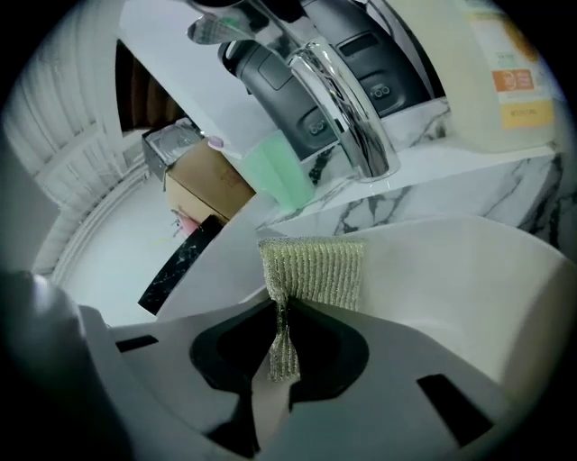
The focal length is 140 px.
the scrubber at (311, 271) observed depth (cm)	11
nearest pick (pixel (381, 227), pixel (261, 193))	pixel (381, 227)
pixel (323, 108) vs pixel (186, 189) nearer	pixel (323, 108)
